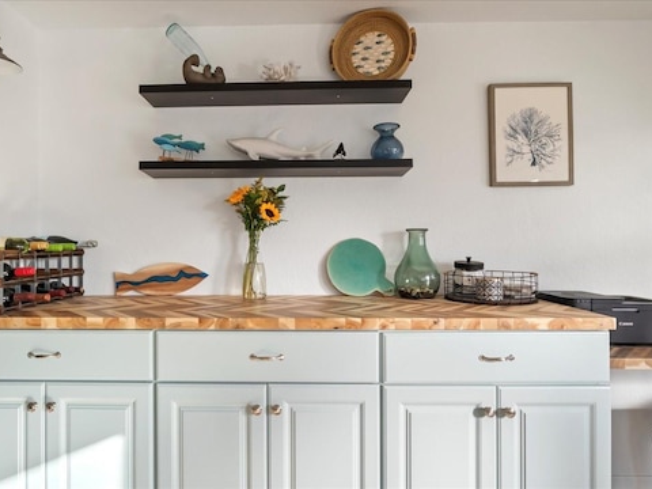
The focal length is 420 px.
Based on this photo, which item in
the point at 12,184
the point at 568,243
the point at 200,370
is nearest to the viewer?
the point at 200,370

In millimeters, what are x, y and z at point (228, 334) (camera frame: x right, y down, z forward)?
(-350, 323, 1458)

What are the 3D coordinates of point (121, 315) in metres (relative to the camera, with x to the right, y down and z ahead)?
(-0.75, 0.26, 1.45)

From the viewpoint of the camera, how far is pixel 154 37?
202 cm

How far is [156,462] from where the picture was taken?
1444mm

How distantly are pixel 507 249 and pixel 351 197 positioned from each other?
2.64 feet

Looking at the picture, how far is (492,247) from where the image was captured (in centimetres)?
213

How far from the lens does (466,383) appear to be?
1.51m

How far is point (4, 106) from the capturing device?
1747 mm

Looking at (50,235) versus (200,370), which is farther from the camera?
(50,235)

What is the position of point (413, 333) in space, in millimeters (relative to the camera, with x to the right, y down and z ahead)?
(303, 314, 1500)

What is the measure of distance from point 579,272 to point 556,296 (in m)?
0.38

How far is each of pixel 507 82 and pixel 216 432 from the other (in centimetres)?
205

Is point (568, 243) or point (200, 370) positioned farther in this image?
point (568, 243)

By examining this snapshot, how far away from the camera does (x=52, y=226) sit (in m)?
1.99

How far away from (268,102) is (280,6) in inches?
16.6

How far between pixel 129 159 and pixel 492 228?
1839mm

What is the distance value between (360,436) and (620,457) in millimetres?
1476

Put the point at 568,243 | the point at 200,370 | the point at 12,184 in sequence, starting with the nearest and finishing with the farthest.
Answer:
the point at 200,370
the point at 12,184
the point at 568,243

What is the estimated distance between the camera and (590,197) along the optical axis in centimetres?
214

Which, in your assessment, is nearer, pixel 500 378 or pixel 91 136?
pixel 500 378

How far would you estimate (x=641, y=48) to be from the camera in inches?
85.0

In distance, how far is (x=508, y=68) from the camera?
2.12 metres
